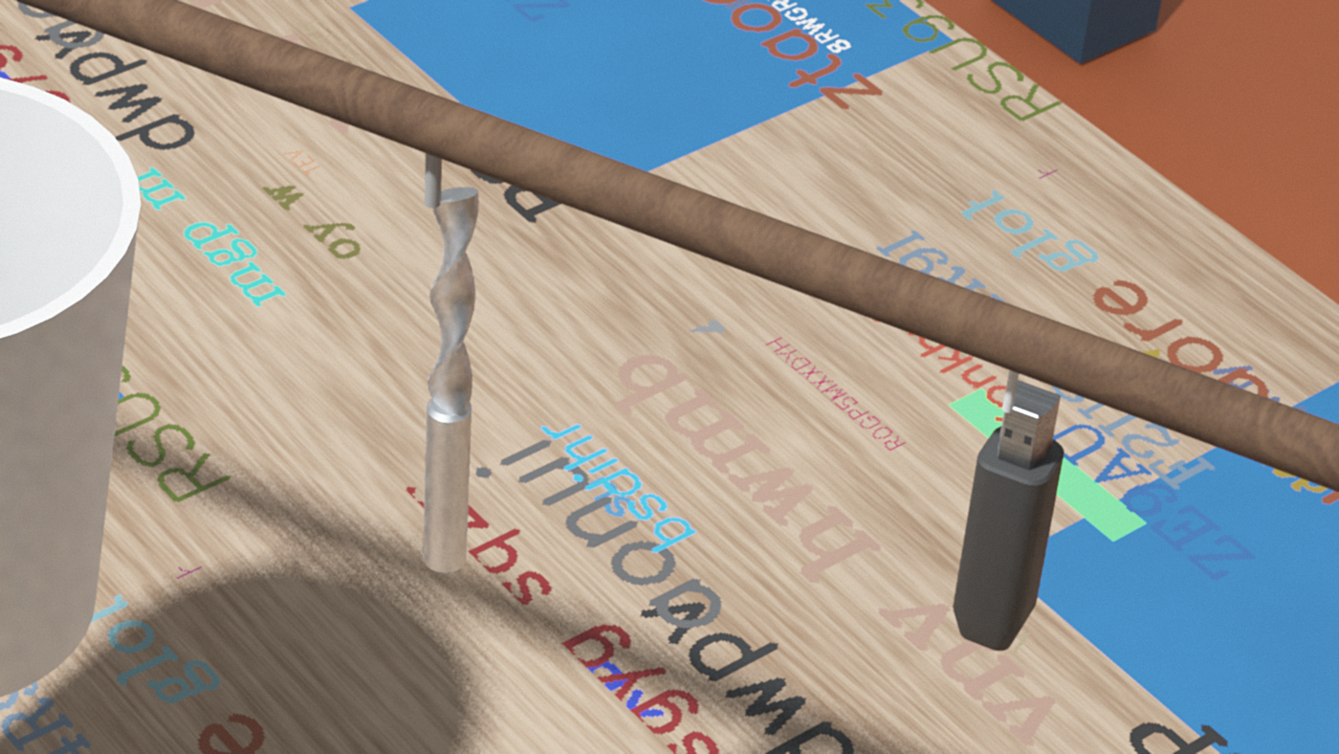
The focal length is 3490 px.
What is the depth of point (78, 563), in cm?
66.5
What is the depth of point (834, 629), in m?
0.811
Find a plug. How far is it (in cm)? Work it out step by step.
Pixel: (1009, 521)
Opposite edges: (969, 508), (1050, 523)
Size in the image = sqrt((1050 - 969)^2 + (523 - 508)^2) = 82 px
Real size: about 1.4 cm
Depth = focal length * real size / size in the image = 3490 * 1.4 / 82 = 59.6 cm
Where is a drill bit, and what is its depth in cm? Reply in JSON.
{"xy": [450, 388], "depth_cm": 64.2}
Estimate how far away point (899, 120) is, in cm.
96.3
